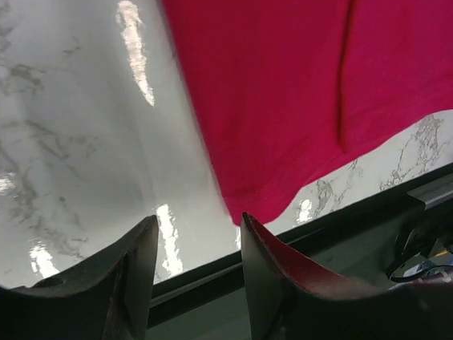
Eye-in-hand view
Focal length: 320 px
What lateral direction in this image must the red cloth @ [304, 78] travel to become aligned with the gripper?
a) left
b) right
a
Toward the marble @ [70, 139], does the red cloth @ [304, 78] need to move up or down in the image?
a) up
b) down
b
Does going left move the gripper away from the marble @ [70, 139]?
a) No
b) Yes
a
